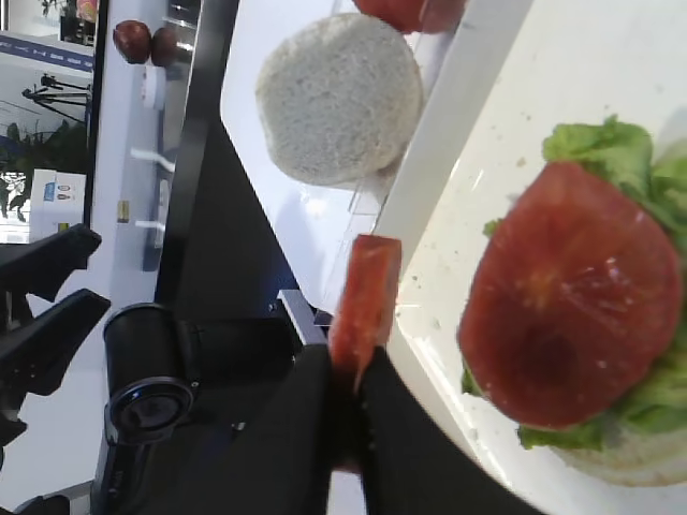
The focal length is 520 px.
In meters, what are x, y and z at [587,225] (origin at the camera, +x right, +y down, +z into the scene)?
(0.064, -0.004, 0.139)

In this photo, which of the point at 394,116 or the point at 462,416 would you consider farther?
the point at 394,116

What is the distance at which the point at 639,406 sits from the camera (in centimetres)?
13.5

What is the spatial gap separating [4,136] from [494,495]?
417.6 cm

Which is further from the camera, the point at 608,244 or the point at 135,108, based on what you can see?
the point at 135,108

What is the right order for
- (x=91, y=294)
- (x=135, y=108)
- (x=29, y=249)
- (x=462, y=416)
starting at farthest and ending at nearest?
(x=135, y=108)
(x=29, y=249)
(x=91, y=294)
(x=462, y=416)

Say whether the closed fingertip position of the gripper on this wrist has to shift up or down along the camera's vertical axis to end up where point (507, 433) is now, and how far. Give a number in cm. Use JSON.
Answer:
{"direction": "down", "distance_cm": 4.5}

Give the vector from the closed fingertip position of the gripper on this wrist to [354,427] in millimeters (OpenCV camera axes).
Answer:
(2, 4, -15)

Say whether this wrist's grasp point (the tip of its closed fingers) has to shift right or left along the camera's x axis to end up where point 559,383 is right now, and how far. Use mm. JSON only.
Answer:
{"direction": "right", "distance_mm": 60}

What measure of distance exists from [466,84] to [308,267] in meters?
0.21

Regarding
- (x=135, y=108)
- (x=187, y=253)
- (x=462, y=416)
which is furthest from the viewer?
(x=135, y=108)

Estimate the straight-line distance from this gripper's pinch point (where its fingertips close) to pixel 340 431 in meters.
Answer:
0.01

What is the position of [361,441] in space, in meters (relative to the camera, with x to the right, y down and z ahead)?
(0.003, 0.039, 0.102)

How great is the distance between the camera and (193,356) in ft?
1.42

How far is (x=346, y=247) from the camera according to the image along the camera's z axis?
0.36m

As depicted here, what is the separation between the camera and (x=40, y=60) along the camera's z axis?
3.52m

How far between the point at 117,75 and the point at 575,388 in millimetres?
1477

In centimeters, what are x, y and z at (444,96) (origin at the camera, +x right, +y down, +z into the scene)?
(4.4, -6.5, 23.4)

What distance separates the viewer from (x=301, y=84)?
0.827ft

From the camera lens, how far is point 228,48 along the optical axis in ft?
2.26

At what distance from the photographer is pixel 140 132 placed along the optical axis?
1.44 metres

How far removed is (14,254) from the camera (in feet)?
1.24

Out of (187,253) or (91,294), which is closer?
(91,294)

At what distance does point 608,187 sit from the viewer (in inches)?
5.28

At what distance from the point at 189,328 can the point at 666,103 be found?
1.276 ft

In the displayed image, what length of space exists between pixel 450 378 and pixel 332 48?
0.17 metres

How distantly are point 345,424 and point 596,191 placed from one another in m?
0.09
